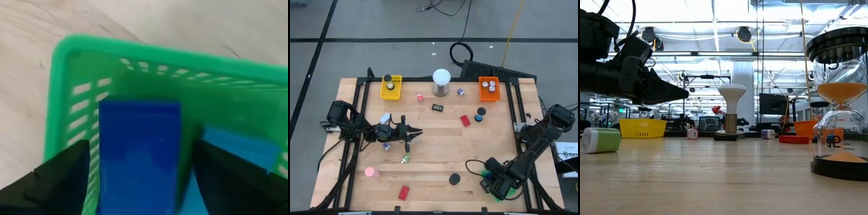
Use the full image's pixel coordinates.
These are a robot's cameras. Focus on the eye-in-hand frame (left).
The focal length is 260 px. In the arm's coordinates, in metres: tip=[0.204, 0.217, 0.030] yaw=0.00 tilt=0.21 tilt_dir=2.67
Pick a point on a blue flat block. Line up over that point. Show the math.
Blue flat block: pixel (138, 159)
Going straight down, the gripper lands at: (140, 149)
Gap right in the picture ≈ -0.001 m
Gap up in the picture ≈ -0.004 m
Picture right, in the arm's axes = (cos(yaw), sin(yaw)) = (cos(0.00), sin(0.00)) = (1.000, 0.000)
Picture up, in the arm's axes = (-sin(yaw), cos(yaw)) = (0.000, 1.000)
Move = gap right × picture right + gap up × picture up = -0.001 × (1.000, 0.000) + (-0.004) × (0.000, 1.000) = (-0.001, -0.004) m
Target = tip + move = (0.204, 0.217) + (-0.001, -0.004) = (0.203, 0.213) m
Distance to move = √((-0.001)² + (-0.004)²) = 0.004 m
Lined up before the move (within 0.02 m)? 0.004 < 0.02, so yes
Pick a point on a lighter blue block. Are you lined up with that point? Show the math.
Lighter blue block: pixel (244, 151)
Going straight down, the gripper lands at: (140, 149)
Gap right in the picture ≈ 0.047 m
Gap up in the picture ≈ -0.005 m
Picture right, in the arm's axes = (cos(yaw), sin(yaw)) = (cos(0.00), sin(0.00)) = (1.000, 0.000)
Picture up, in the arm's axes = (-sin(yaw), cos(yaw)) = (0.000, 1.000)
Move = gap right × picture right + gap up × picture up = 0.047 × (1.000, 0.000) + (-0.005) × (0.000, 1.000) = (0.047, -0.005) m
Target = tip + move = (0.204, 0.217) + (0.047, -0.005) = (0.251, 0.212) m
Distance to move = √(0.047² + (-0.005)²) = 0.047 m
Lined up (within 0.02 m)? 0.047 ≥ 0.02, so no
